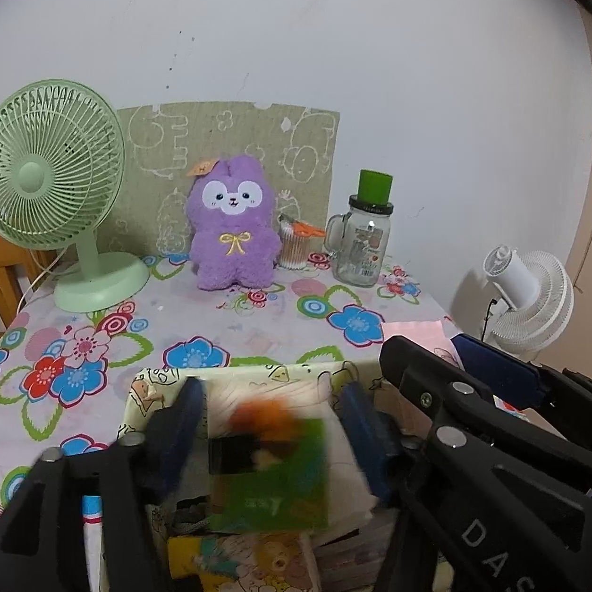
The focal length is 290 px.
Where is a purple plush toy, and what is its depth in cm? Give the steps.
Location: (229, 205)
Edge pixels: (193, 227), (272, 219)
Span in the image = sqrt((272 - 193)^2 + (227 - 219)^2) = 79 px
Real span: about 11.8 cm
Distance = focal length * real span / span in the image = 290 * 11.8 / 79 = 43.3 cm
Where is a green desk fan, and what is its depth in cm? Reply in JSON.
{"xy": [48, 162], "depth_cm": 20.9}
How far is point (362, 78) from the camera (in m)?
0.383
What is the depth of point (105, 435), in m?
0.215
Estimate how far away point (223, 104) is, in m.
0.390
